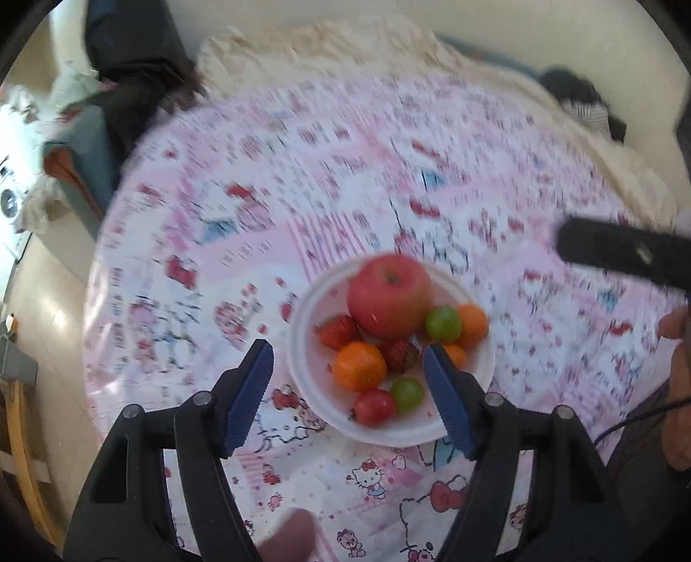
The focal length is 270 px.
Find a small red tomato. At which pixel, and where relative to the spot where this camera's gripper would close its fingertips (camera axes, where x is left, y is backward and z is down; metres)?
(373, 407), offset (-0.021, -0.060, 0.067)

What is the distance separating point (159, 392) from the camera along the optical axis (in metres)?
0.186

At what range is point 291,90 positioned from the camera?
0.650 m

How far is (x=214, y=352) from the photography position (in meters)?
0.224

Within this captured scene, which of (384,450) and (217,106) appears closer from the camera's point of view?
(384,450)

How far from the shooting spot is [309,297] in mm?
258

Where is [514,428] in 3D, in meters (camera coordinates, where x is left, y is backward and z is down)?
(-0.049, -0.058, 0.044)

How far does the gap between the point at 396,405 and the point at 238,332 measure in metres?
0.161

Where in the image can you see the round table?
(215,215)

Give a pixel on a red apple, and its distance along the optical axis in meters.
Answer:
(388, 294), 0.215 meters

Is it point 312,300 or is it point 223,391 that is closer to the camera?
point 223,391

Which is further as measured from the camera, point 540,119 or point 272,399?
point 540,119

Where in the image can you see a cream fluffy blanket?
(345, 39)

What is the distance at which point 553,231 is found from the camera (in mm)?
328

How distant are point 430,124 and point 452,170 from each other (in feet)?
0.590

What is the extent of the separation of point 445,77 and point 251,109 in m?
0.767

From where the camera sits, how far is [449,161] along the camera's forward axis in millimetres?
418

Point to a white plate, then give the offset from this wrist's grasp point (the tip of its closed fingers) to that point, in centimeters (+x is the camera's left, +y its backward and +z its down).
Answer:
(302, 354), offset (3.9, -9.6, 3.3)

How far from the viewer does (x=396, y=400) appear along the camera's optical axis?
0.655ft

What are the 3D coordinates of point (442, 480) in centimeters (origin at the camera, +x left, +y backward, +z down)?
(-8.3, -16.9, 17.6)

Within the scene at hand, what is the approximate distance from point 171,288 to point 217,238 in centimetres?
8.4

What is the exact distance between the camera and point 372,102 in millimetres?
547
